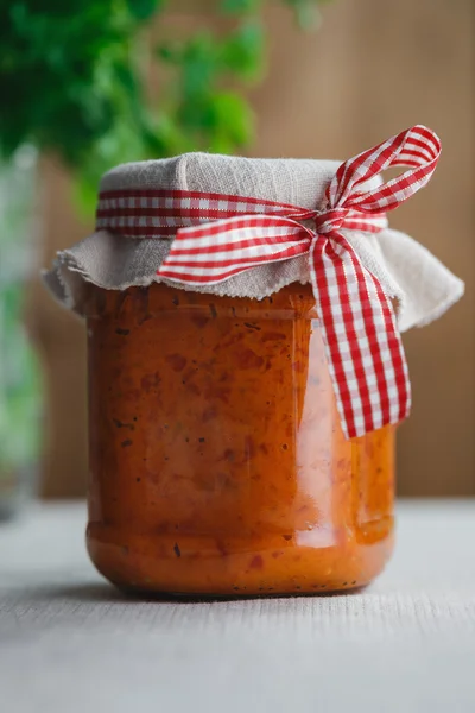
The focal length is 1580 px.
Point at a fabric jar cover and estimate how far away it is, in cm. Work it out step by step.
Pixel: (283, 251)
Edges: (97, 208), (461, 294)
Size in the image = sqrt((461 - 97)^2 + (294 - 208)^2) = 374 px
Physical size: about 9.6 cm
Depth = focal length * physical size / size in the image = 1580 * 9.6 / 374 = 40.6 cm
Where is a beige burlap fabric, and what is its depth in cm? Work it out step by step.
Pixel: (258, 182)
Edges: (58, 253), (461, 282)
Size in the image = sqrt((461 - 58)^2 + (282 - 253)^2) = 404 px
Physical size: about 10.5 cm
Depth = focal length * physical size / size in the image = 1580 * 10.5 / 404 = 41.1 cm
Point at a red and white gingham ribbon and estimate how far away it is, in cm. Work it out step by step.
Pixel: (330, 259)
Edges: (102, 193), (394, 316)
Size in the image = sqrt((394 - 102)^2 + (316 - 193)^2) = 317 px
Physical size: about 8.1 cm
Depth = focal length * physical size / size in the image = 1580 * 8.1 / 317 = 40.4 cm
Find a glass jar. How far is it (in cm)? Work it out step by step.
Pixel: (227, 450)
Edges: (92, 286), (334, 591)
Size in the image = sqrt((334 - 92)^2 + (591 - 286)^2) = 389 px
Physical size: about 10.0 cm
Depth = focal length * physical size / size in the image = 1580 * 10.0 / 389 = 40.6 cm
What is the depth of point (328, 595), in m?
0.419
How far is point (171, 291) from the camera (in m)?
0.406
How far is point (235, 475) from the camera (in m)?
0.402
